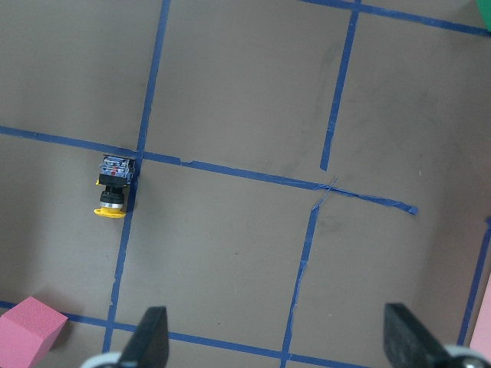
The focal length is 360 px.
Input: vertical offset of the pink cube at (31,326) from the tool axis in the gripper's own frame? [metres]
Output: Down: 0.142 m
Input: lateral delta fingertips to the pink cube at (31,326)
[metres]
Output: Left: 0.277 m
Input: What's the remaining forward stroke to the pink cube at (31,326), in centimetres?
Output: Approximately 25.6 cm
